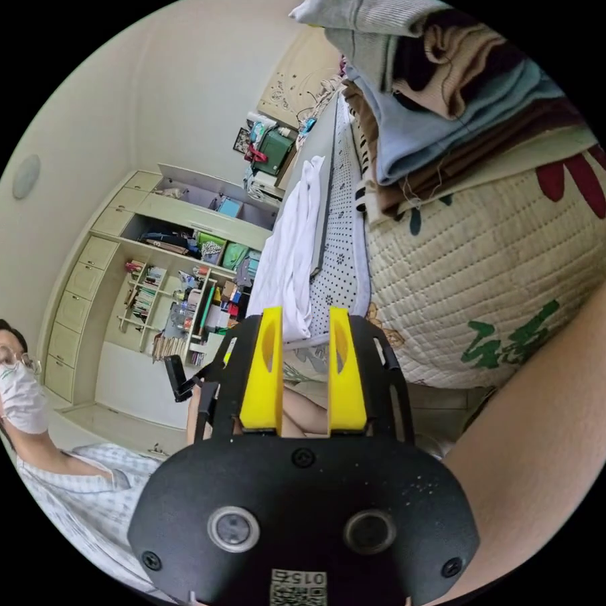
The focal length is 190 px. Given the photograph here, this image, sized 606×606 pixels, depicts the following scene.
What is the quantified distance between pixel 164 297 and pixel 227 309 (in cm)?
99.7

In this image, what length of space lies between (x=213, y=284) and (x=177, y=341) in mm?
845

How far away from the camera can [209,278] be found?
239.2 centimetres

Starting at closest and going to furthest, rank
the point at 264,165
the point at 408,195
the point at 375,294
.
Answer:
1. the point at 408,195
2. the point at 375,294
3. the point at 264,165

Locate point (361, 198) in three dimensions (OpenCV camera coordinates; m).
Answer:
(0.057, -0.103, 0.166)

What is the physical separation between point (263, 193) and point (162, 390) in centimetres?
297.4

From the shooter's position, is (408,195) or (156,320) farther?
(156,320)

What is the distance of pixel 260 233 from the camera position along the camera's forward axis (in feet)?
9.108

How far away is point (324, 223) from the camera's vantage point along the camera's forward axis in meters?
0.247

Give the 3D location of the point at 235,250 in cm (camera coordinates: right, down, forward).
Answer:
(-95.2, -74.5, 254.0)

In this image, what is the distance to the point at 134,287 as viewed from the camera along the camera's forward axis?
6.810ft

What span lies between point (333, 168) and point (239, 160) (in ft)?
8.984

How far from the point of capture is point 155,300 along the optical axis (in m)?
2.203

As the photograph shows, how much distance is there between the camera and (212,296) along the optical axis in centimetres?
236.4

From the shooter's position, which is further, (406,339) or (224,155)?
(224,155)

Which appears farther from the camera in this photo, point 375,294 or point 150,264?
point 150,264

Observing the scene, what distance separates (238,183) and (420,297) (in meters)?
3.193

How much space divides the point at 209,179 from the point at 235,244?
117.6 centimetres

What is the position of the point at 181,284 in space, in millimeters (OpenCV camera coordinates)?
(-1853, -307, 2543)

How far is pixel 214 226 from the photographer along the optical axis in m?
2.456

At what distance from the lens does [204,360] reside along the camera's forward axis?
1.993 m

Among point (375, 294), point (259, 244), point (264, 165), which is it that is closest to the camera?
point (375, 294)

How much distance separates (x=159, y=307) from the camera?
7.514 feet
